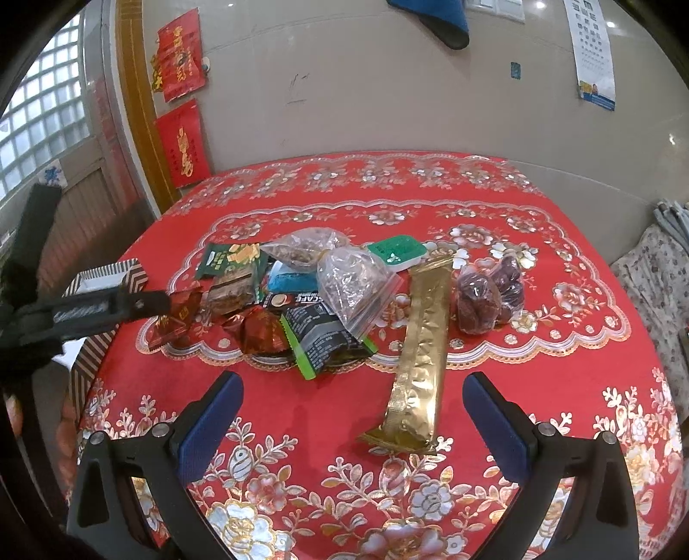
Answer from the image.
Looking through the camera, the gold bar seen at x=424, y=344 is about 7 inches away.
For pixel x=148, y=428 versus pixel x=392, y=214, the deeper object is pixel x=392, y=214.
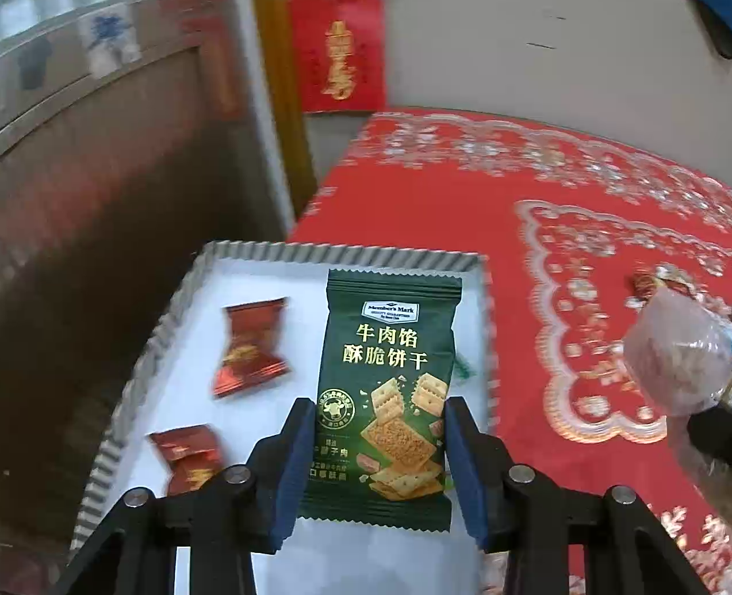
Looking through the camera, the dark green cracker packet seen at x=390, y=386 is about 5 inches away.
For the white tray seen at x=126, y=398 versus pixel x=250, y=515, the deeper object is the white tray seen at x=126, y=398.
